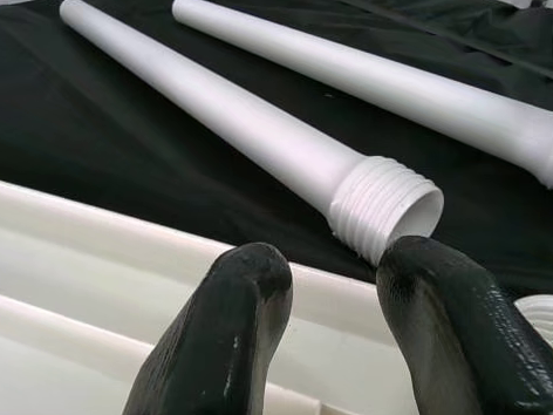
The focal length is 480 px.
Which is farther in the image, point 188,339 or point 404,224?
point 404,224

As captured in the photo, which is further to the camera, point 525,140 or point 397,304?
point 525,140

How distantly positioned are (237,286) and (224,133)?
0.239 metres

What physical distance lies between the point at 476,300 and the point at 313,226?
19.7cm

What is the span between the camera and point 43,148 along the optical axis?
0.324 m

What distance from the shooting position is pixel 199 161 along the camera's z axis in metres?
0.307

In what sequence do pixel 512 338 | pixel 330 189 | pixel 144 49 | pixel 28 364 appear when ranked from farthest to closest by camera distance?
1. pixel 144 49
2. pixel 330 189
3. pixel 28 364
4. pixel 512 338

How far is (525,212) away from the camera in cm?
27.9

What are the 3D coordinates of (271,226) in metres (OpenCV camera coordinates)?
(-0.003, 0.011, 0.262)

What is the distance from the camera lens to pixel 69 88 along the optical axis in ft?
1.258

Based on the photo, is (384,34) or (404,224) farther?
(384,34)

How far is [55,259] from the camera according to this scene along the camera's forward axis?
0.697 feet

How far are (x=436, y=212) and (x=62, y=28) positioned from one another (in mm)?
388

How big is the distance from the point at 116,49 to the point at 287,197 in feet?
0.668

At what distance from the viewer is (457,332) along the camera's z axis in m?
0.063

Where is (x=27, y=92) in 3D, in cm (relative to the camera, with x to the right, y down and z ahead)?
(-19.3, -8.9, 38.1)

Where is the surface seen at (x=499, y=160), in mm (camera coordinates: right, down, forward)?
(150, -32, 317)

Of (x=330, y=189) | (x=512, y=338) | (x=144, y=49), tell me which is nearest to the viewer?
(x=512, y=338)

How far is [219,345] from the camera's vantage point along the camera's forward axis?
62mm

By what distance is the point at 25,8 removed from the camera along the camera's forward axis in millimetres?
467

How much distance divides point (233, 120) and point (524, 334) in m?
0.252

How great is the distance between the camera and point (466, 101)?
28.6 cm

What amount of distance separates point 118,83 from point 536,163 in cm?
30.7
